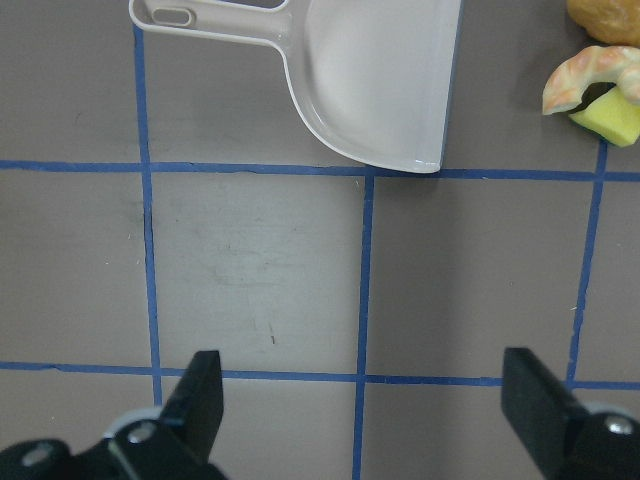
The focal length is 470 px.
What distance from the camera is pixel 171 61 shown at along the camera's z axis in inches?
18.71

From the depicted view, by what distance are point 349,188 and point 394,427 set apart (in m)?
0.284

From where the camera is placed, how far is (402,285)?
514 millimetres

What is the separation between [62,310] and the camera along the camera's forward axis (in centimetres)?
53.1

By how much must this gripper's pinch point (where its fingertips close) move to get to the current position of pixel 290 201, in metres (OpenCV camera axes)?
(-0.052, -0.078, 0.340)

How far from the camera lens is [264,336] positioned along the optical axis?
1.739 ft

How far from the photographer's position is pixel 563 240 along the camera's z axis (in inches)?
19.65

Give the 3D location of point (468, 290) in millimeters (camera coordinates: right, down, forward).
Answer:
(154, 57, 513)

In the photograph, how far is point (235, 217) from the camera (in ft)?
1.655

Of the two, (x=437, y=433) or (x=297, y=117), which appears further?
(x=437, y=433)

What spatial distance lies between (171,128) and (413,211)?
26.9 centimetres

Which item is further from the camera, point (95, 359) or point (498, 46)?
point (95, 359)

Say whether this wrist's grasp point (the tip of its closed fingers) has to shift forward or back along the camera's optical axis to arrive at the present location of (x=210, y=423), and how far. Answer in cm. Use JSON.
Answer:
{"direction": "back", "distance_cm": 2.9}

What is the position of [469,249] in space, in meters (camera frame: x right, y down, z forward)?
(0.152, 0.012, 0.504)

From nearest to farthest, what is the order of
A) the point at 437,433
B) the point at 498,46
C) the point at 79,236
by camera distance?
the point at 498,46 < the point at 79,236 < the point at 437,433

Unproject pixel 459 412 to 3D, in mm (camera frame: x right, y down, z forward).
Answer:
(152, 201, 541)

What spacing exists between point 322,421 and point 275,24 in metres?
0.427

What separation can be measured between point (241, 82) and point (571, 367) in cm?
47.7

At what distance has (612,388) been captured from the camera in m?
0.530

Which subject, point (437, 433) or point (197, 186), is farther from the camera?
point (437, 433)

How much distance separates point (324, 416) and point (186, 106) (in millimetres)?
379

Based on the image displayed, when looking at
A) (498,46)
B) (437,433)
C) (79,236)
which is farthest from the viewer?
(437,433)

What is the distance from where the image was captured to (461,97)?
47.4 cm

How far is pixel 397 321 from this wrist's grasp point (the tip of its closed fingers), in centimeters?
37.3

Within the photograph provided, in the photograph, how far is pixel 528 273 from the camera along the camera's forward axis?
50.7 cm

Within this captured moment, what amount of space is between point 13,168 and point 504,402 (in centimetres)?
54.6

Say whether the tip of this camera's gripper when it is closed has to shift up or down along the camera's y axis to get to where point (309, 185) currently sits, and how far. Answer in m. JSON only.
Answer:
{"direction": "up", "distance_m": 0.095}
